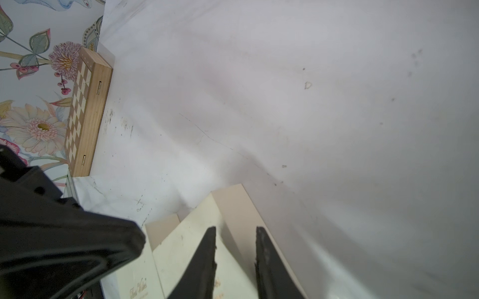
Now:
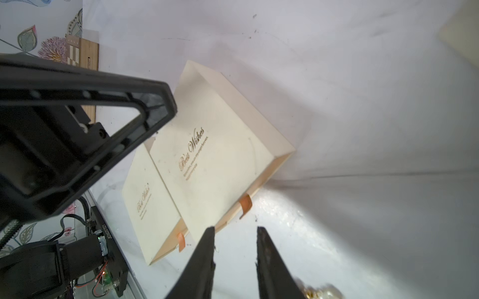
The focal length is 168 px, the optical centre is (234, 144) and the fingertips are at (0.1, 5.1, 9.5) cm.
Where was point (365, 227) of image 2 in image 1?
out of view
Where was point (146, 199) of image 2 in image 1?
[142, 293]
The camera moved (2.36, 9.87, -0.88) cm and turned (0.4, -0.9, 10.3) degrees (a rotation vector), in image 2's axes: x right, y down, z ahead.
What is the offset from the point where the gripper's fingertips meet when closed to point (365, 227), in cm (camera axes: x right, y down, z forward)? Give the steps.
Match in image 1: out of view, so can't triangulate
Depth by eye ≈ 9.3 cm
Right of the camera ≈ 7.3 cm
Down from the camera ≈ 4.3 cm
From the fingertips = (right, down, depth) - fingertips = (7.3, 4.3, 9.3) - (0.1, 5.1, 9.5) = (7.2, -0.8, -0.2) cm
If I closed now, would that point be between the fingertips? no
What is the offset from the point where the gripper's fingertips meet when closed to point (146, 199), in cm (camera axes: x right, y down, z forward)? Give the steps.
Match in image 1: (142, 293)
Lens distortion: small
Corrected for the turn = (142, 293) rotated by (-0.4, 0.9, -10.3) degrees = (173, 308)
Parallax in y = 308 - 199 = 109 px
Pixels from centre = 308 - 144 = 164 px
Depth = (focal length * move down - pixels from centre * move ahead) / parallax = (168 * 9.87 - 164 * (-0.88)) / 109 = (1658.16 - (-144.32)) / 109 = 1802.48 / 109 = 16.5 cm
Right of the camera ≈ -8.6 cm
Down from the camera ≈ 5.0 cm
From the fingertips = (right, down, depth) - fingertips = (-8.6, 5.0, 16.5) - (0.1, 5.1, 9.5) = (-8.7, -0.1, 7.0) cm
If I closed now, would that point be between the fingertips? no
